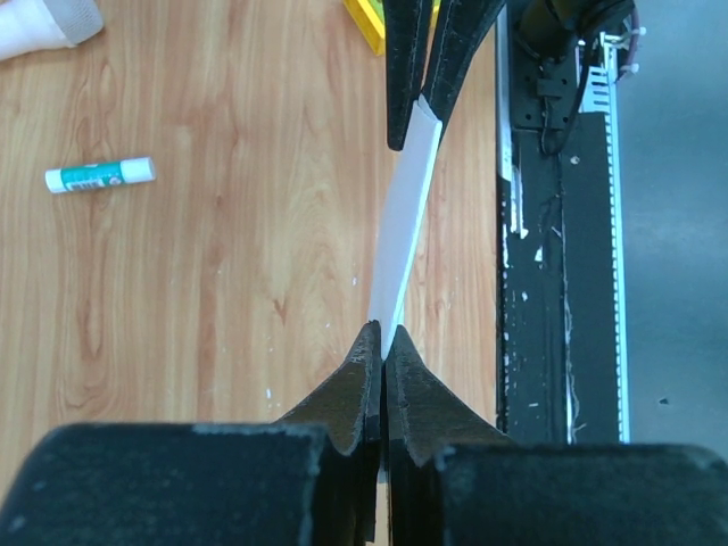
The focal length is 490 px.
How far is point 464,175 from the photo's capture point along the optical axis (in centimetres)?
47.7

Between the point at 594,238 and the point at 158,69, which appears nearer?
the point at 158,69

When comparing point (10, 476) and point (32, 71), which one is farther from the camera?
point (32, 71)

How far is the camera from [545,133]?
0.486 metres

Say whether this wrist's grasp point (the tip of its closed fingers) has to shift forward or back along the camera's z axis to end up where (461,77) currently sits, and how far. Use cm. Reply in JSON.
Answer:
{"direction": "back", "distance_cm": 3.5}

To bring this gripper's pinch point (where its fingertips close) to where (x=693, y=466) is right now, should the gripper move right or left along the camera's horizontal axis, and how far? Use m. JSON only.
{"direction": "right", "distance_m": 0.016}

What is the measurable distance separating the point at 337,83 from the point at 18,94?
27.5cm

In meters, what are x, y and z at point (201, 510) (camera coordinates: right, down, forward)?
(-0.010, 0.015, 0.031)

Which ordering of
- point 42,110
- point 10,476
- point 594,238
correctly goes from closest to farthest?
point 10,476 < point 42,110 < point 594,238

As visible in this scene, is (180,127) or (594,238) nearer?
(180,127)

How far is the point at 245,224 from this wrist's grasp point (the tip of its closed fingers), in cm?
32.6

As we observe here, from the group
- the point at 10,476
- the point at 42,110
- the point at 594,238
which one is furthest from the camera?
the point at 594,238

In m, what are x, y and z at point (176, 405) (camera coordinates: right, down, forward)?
(-0.160, 0.114, 0.428)

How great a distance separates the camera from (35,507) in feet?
0.104

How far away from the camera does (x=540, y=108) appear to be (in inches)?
19.15

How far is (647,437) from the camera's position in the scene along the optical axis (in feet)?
1.557

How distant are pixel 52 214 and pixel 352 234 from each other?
0.256 m

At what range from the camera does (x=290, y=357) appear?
0.443 m

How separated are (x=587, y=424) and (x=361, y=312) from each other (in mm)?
247

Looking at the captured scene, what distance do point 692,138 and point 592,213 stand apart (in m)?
0.152

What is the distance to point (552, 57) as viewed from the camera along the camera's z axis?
0.481 metres

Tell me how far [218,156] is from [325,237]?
0.120 meters

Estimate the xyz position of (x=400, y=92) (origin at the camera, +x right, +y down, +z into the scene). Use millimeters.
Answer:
(9, -44, 120)

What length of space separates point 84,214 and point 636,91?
55.4 centimetres

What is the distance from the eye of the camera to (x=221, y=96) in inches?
17.95

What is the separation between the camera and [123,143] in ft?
1.450

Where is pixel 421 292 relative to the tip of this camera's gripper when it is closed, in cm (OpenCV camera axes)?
(4.8, 0.0, 31.3)
